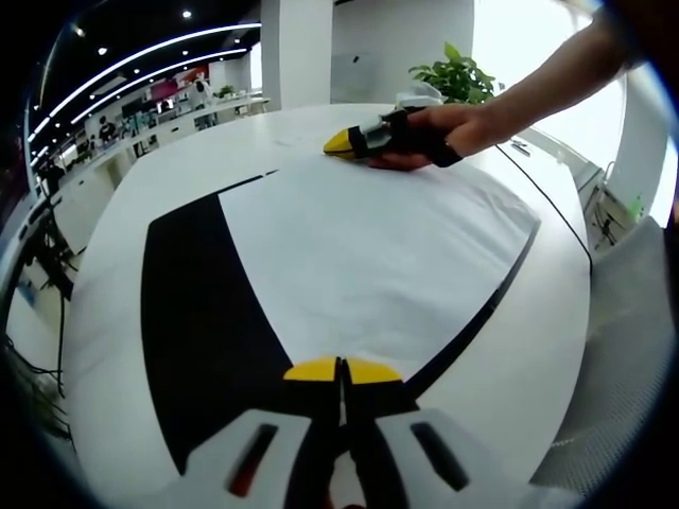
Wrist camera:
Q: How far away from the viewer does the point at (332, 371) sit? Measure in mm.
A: 92
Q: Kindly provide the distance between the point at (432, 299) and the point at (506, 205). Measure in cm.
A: 21.7
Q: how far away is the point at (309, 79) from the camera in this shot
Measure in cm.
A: 215.2
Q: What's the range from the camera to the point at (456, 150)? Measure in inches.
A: 8.8
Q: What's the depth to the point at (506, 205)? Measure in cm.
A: 24.6
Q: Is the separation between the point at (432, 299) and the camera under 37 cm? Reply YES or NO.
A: YES
